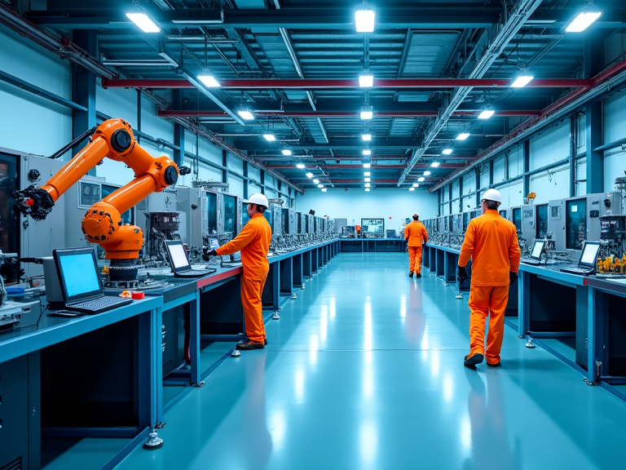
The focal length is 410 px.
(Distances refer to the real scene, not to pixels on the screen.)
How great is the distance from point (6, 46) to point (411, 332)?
5314 millimetres

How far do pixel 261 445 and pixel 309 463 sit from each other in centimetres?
32

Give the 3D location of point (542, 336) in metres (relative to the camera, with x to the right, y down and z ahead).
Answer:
(2.44, 1.08, 4.11)

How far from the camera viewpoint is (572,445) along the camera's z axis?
79.7 inches

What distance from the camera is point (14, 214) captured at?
2852 mm

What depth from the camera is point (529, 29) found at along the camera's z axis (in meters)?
5.01

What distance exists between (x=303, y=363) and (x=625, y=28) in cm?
564

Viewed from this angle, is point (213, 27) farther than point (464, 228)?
No

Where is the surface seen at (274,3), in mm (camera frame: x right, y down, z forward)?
(-406, -2511, 4487)

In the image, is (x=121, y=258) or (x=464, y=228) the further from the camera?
(x=464, y=228)

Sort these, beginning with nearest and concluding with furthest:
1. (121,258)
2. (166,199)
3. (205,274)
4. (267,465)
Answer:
(267,465), (121,258), (205,274), (166,199)

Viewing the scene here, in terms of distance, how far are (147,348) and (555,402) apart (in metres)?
2.55

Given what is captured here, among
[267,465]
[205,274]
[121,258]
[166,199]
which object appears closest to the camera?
[267,465]

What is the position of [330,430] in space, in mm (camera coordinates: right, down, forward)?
(106, 1109, 2315)

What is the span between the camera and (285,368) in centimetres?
341

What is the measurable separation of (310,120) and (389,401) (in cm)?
804

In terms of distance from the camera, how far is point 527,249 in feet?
16.5

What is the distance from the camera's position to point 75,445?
233cm

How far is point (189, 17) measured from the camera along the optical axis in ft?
14.6

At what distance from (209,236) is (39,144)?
2.59m

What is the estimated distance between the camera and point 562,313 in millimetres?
4202

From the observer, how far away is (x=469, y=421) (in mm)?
2330

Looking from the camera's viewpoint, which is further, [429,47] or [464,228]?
[464,228]
